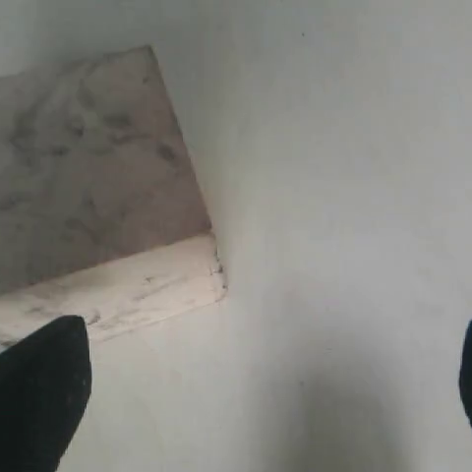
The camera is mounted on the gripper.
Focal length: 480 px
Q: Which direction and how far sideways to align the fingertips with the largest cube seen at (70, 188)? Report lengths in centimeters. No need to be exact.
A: 6 left
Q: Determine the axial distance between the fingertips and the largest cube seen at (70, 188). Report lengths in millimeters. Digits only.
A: 38
